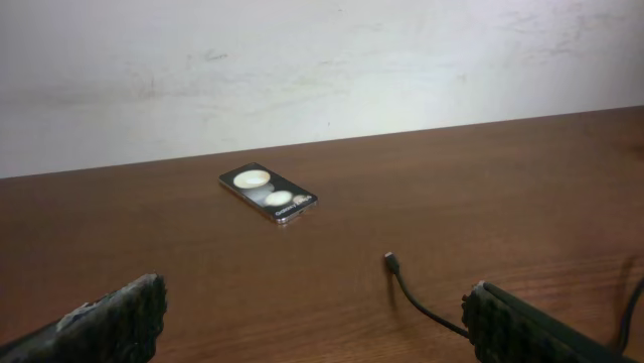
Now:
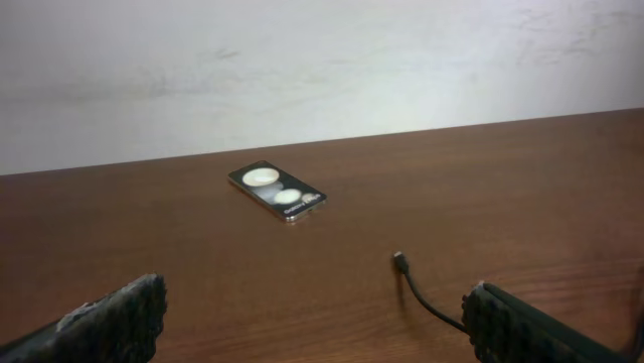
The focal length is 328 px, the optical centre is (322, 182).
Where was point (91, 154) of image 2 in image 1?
[79, 158]
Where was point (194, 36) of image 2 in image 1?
[183, 38]
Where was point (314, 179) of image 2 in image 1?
[305, 181]
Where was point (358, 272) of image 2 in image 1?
[349, 273]
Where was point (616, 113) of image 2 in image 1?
[601, 112]
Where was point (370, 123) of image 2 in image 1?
[361, 124]
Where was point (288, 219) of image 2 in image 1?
[279, 221]
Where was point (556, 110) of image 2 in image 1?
[544, 110]
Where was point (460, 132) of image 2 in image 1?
[450, 132]
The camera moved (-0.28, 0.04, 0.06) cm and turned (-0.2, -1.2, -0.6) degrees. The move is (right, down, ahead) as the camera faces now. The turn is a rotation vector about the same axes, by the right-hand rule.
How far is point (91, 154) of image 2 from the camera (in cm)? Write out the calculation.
Match in image 1: (79, 158)
Lens distortion: small
Without the rotation = (79, 158) rotated by (0.2, 1.2, 0.6) degrees = (90, 155)
Parallax in x = 90 − 91 = -1 px, too small to triangulate
Estimated depth ≈ 57.9 cm
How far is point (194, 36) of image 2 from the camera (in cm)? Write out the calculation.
Match in image 1: (183, 38)
Lens distortion: small
Without the rotation = (183, 38) rotated by (0.2, 1.2, 0.6) degrees = (192, 36)
Parallax in x = 192 − 194 = -2 px, too small to triangulate
Estimated depth ≈ 51.5 cm
